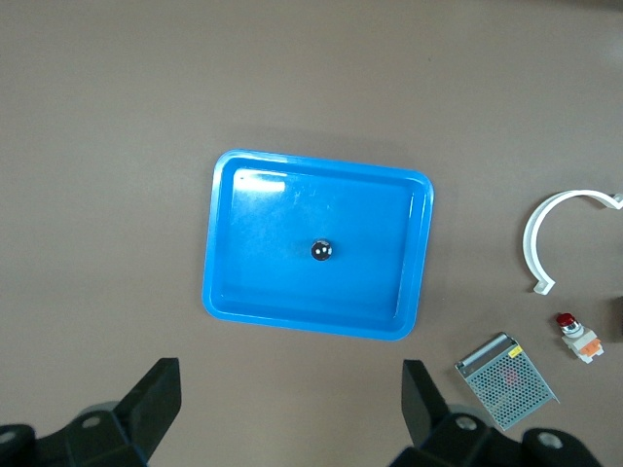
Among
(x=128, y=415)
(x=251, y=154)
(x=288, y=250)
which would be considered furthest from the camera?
(x=288, y=250)

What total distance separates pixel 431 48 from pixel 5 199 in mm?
714

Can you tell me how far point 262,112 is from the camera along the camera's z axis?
23.06 inches

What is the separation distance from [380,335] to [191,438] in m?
0.365

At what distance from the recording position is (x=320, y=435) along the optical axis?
63.1 cm

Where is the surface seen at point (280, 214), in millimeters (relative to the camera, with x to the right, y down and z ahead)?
(-53, -37, 599)

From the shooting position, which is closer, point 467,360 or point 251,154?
point 251,154

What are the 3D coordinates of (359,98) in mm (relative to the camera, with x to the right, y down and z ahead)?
(70, -216, 584)

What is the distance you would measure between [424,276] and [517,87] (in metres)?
0.328

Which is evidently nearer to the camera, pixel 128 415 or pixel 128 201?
pixel 128 415

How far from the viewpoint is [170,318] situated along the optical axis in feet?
2.017

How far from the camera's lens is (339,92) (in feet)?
1.913

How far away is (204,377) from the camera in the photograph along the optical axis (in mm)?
623

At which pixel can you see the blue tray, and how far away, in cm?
[263, 277], 60.8 cm

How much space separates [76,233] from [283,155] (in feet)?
1.178

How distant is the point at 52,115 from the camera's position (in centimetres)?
58.7

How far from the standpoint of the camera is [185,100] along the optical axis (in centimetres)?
58.5

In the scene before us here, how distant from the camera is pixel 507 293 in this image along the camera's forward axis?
60.9 centimetres
